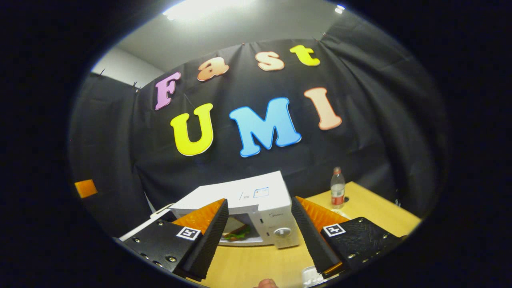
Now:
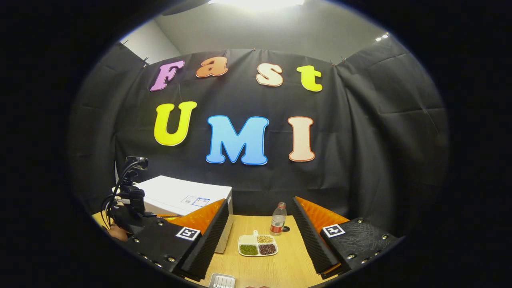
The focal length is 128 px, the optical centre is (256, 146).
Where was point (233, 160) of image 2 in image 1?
[268, 146]
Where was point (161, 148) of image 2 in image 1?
[190, 160]
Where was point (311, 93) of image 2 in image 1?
[313, 67]
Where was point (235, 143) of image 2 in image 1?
[265, 129]
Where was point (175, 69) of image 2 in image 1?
[173, 81]
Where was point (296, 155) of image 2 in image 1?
[324, 123]
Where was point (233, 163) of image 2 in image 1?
[269, 149]
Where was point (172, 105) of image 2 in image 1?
[186, 115]
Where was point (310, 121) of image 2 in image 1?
[324, 90]
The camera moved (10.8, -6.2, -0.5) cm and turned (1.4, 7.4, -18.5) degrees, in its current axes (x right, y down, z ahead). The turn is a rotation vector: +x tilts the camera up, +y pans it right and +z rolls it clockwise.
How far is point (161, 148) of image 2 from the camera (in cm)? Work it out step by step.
In image 1: (190, 160)
Lens distortion: too large to triangulate
Depth ≈ 64.0 cm
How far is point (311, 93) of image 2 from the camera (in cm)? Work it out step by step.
In image 1: (313, 67)
Lens distortion: too large to triangulate
Depth ≈ 73.2 cm
